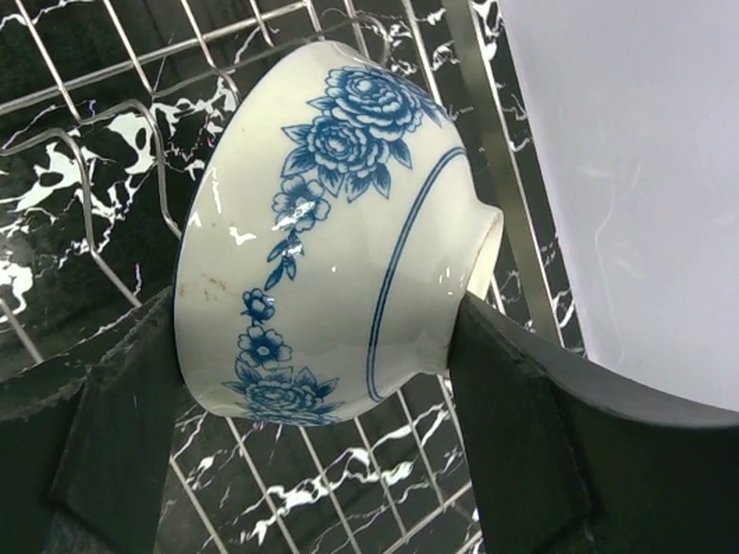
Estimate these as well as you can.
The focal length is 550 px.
1. Along the viewing direction, how far away is the round ceramic bowl?
a) 0.115 m b) 0.169 m
a)
2. What's the grasp width for the round ceramic bowl?
a) 0.065 m b) 0.093 m c) 0.045 m
a)
3. The round ceramic bowl — real length?
a) 0.092 m b) 0.044 m c) 0.192 m
a)
